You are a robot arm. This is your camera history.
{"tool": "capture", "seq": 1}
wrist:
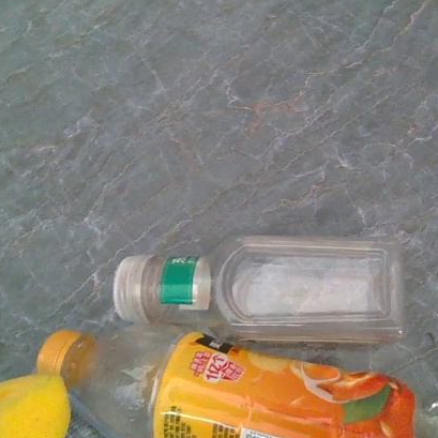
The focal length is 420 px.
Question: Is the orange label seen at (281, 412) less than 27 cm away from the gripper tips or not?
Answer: yes

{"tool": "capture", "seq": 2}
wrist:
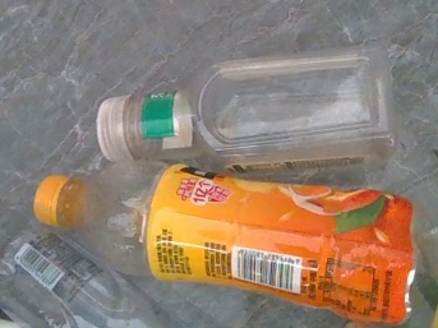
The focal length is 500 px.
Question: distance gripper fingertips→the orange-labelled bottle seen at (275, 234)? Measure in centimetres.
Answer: 14.6 cm

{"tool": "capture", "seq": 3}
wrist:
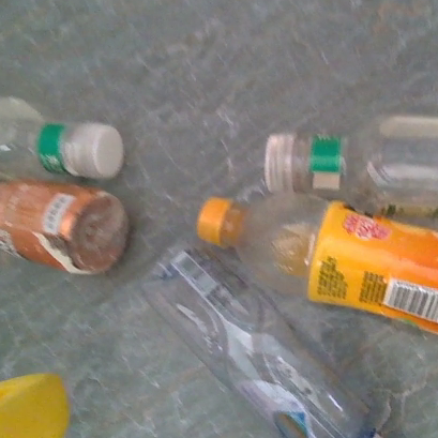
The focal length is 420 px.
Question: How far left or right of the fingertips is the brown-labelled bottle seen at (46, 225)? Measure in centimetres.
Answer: left: 14.5 cm

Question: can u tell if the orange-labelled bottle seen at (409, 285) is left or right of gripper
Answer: right

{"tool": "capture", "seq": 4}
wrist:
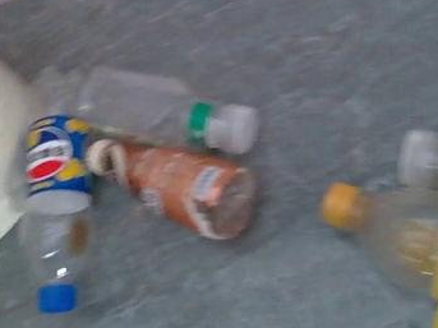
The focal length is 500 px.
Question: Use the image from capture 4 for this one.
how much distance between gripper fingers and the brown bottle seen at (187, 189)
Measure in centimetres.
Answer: 28.0 cm

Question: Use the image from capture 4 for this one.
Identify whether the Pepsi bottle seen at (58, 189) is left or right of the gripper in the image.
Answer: left

